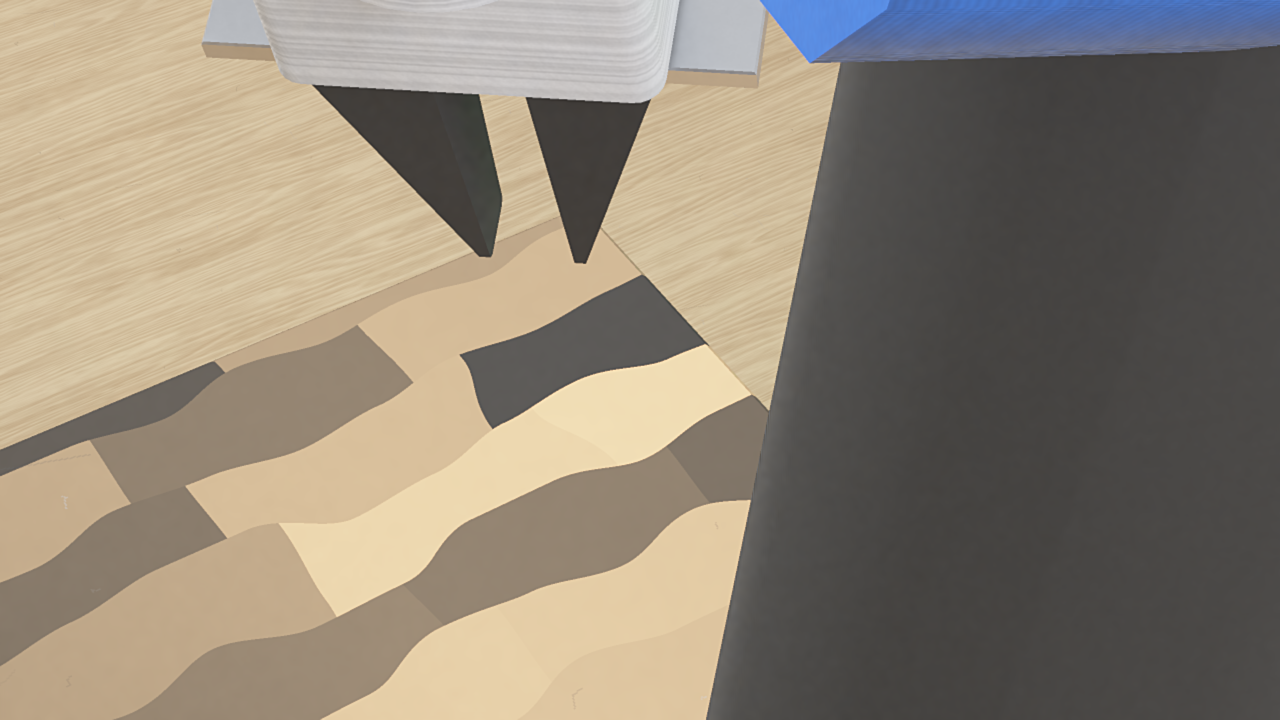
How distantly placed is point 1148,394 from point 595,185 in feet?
1.441

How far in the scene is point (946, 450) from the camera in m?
0.254

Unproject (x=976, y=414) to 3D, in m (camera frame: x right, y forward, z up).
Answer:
(0.029, 0.248, -0.005)

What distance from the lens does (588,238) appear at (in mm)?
694

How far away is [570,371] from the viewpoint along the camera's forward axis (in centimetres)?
82.3

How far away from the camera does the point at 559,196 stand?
67.6 centimetres

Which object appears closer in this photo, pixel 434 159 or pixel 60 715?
pixel 434 159

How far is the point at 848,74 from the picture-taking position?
25.9 centimetres

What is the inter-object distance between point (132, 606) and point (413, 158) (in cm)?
16.0

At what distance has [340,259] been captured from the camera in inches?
75.37

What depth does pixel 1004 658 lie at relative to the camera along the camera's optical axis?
0.265 metres

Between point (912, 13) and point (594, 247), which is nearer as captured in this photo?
point (912, 13)

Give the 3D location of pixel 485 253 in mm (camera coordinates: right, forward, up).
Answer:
(-38, 709, 26)

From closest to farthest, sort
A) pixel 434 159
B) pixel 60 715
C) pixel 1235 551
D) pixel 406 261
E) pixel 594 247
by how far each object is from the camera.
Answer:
pixel 1235 551 < pixel 434 159 < pixel 60 715 < pixel 594 247 < pixel 406 261

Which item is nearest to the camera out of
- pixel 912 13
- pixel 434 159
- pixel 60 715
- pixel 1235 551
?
pixel 912 13

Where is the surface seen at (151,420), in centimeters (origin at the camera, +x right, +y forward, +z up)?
(-13.4, 79.6, -1.7)

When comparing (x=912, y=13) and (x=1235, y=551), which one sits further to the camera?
(x=1235, y=551)

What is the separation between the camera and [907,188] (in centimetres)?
24.3

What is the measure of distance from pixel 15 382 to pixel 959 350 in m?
1.625

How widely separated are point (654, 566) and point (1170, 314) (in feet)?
1.820

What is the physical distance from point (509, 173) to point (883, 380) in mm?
1736

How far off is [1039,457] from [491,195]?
1.536 feet

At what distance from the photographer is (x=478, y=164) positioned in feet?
2.262
